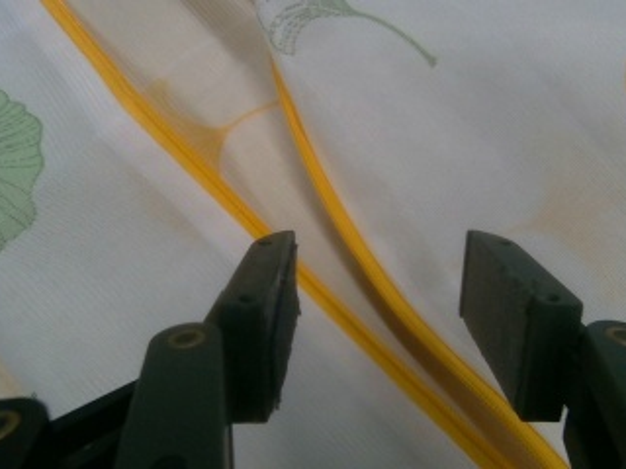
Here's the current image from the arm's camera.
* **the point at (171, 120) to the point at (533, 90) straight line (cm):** 16
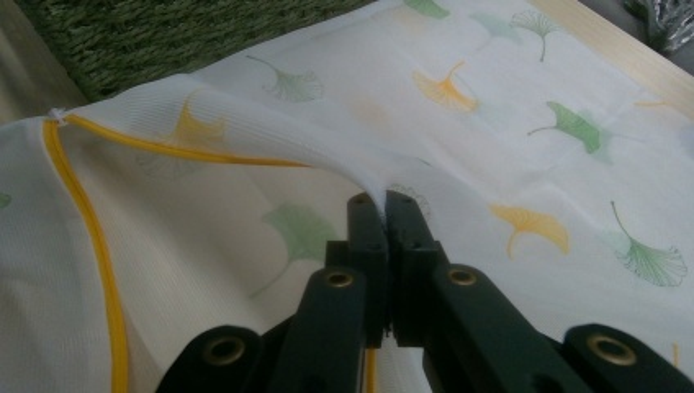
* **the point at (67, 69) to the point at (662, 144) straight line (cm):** 43
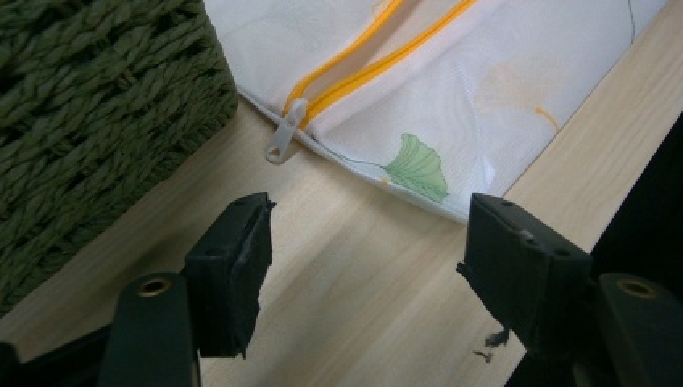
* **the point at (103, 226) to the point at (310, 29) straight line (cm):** 12
